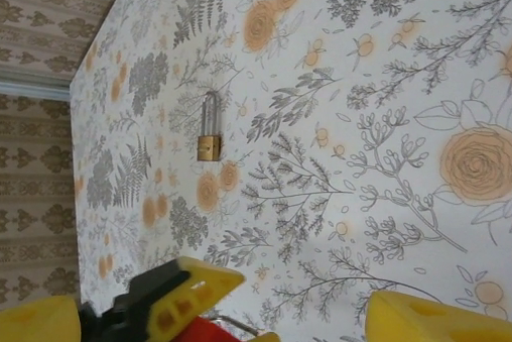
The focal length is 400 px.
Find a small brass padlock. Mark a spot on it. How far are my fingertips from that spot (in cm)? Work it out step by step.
Where the fingertips would meet: at (222, 312), depth: about 9.3 cm
Small brass padlock: at (209, 142), depth: about 39.8 cm
Forward = object depth - fingertip depth = 39.8 - 9.3 = 30.5 cm
Right of the fingertips: about -1.0 cm
Down from the fingertips: about -5.5 cm
Distance = sqrt(forward^2 + right^2 + down^2) = sqrt(30.5^2 + (-1.0)^2 + (-5.5)^2) = 31.0 cm
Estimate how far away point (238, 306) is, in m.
0.366
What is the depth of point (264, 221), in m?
0.341
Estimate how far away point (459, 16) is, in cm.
21.5
